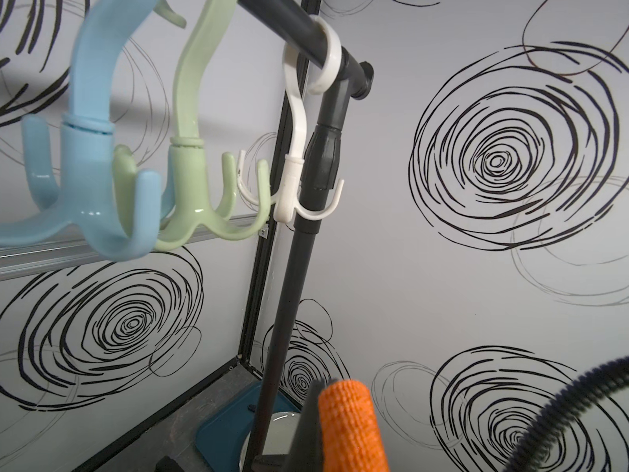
Q: What is the distance between the camera and the spot at (149, 98)?
A: 401 mm.
Q: How much more remote from the camera is the spot at (172, 414) than the spot at (531, 40)?
A: Roughly 218 mm.
Q: What's the difference between how far the spot at (231, 389) is and how far the spot at (440, 446) is from the camera?
A: I'd say 154 mm.
Q: Please tell me the depth of the spot at (113, 234) as seen from the camera.
A: It's roughly 107 mm from the lens.
Q: How far apart, point to point, are the spot at (113, 234) and the spot at (440, 446)?
A: They're about 713 mm apart.
Q: How far apart, point to point, are the spot at (195, 375) and the spot at (531, 40)?
A: approx 956 mm
Q: Tell me the distance from the viewpoint to the spot at (195, 375).
A: 703 mm.
